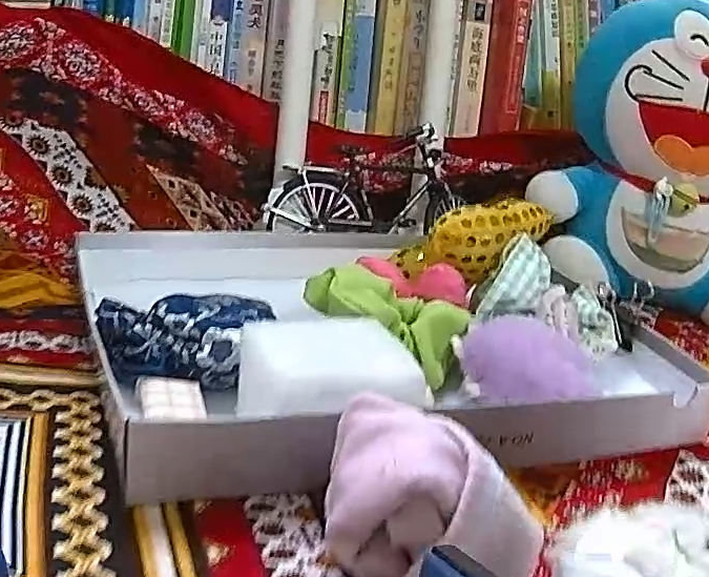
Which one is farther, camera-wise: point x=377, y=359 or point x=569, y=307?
point x=569, y=307
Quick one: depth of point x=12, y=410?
29.8 cm
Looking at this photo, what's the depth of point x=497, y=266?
42.3 cm
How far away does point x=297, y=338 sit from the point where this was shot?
30.1 cm
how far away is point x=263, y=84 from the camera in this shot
54.0 cm
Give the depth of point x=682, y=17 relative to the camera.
49.6 cm
